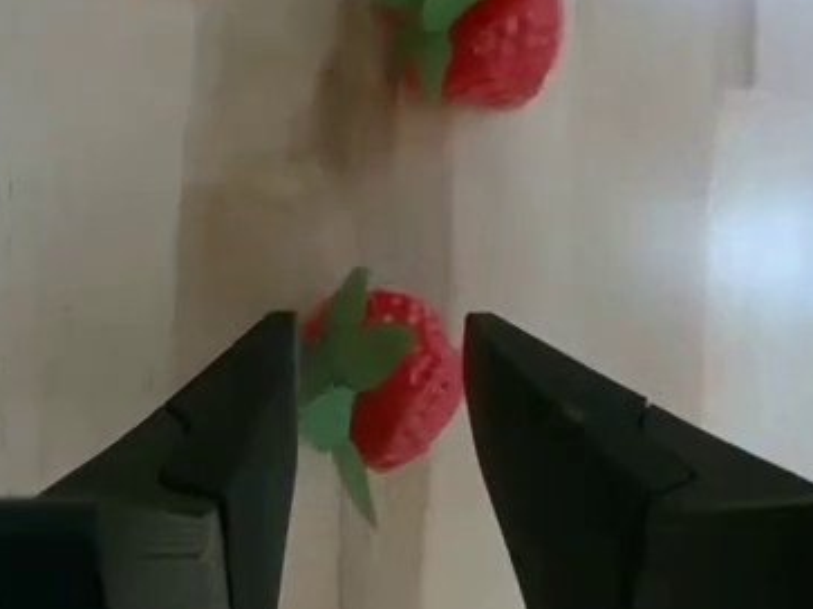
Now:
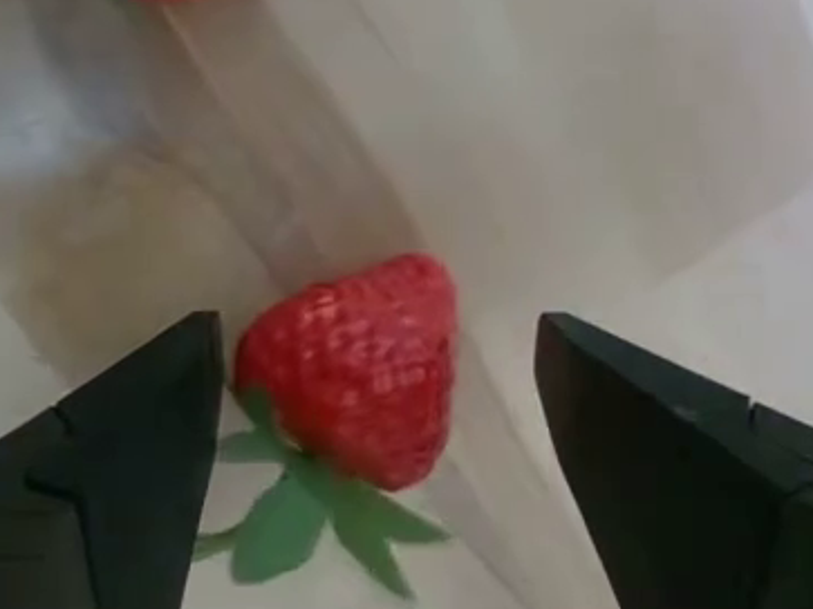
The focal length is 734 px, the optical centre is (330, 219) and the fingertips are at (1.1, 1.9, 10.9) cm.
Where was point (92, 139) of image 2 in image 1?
[311, 133]
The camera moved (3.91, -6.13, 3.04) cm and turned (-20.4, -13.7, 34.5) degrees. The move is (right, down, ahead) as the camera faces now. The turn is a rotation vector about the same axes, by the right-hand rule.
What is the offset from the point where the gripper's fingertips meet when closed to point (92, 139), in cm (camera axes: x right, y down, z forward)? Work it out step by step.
Same point in image 1: (311, 133)
Lens distortion: small
Corrected for the turn = (311, 133) rotated by (20.4, 13.7, -34.5) degrees = (351, -168)
Disparity in y = -168 - 139 = -307 px
Pixels from centre = -168 - 219 = -387 px
Depth = (focal length * move down - pixels from centre * move ahead) / disparity = (734 * (-6.13) - (-387) * 3.04) / (-307) = (-4499.42 - (-1176.48)) / (-307) = -3322.94 / (-307) = 10.8 cm
Right of the camera = (x - centre x) * depth / focal length = (92 - 330) * 10.8 / 734 = -3.5 cm
Down from the camera = (y - centre y) * depth / focal length = (139 - 219) * 10.8 / 734 = -1.2 cm
Offset = (right, down, depth) - fingertips = (-3.5, -1.2, 10.8) - (1.1, 1.9, 10.9) = (-4.6, -3.1, -0.1) cm
Would closing now pinch that exact spot? no
